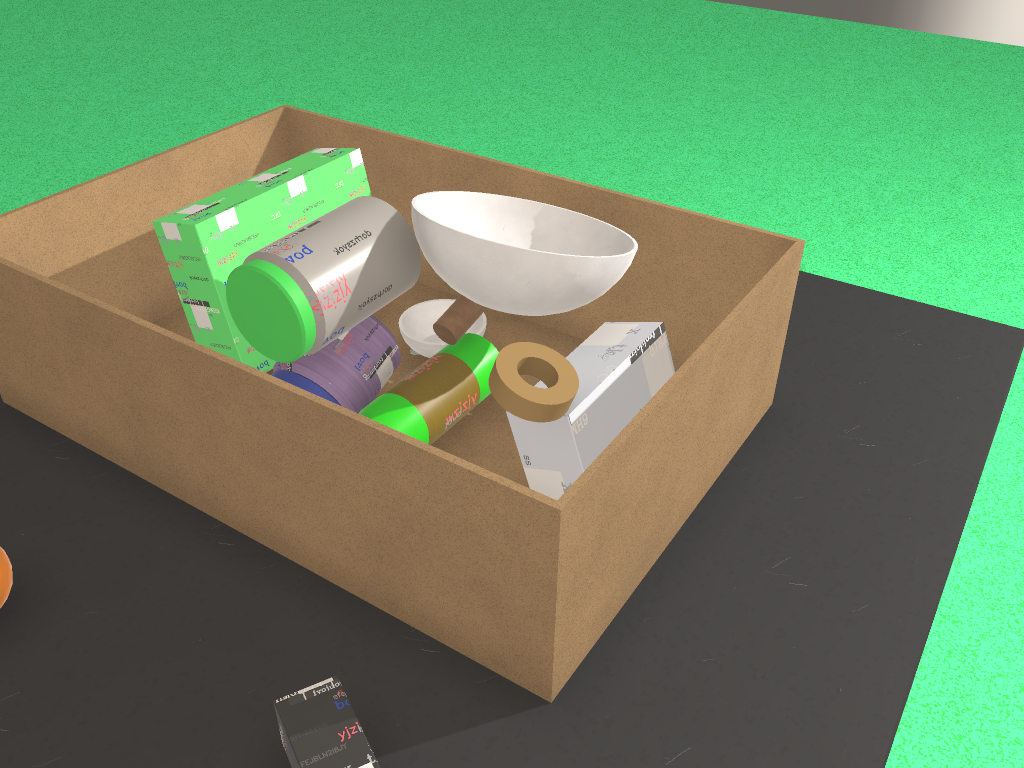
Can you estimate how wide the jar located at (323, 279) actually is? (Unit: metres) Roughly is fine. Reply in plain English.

Just about 0.09 m.

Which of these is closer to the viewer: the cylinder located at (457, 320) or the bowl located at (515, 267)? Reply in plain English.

The bowl is closer to the camera.

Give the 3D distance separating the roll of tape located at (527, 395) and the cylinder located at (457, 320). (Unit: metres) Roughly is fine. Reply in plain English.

roughly 0.20 m

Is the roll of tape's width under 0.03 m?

Nope.

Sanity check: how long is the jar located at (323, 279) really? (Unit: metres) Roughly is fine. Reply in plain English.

around 0.16 m

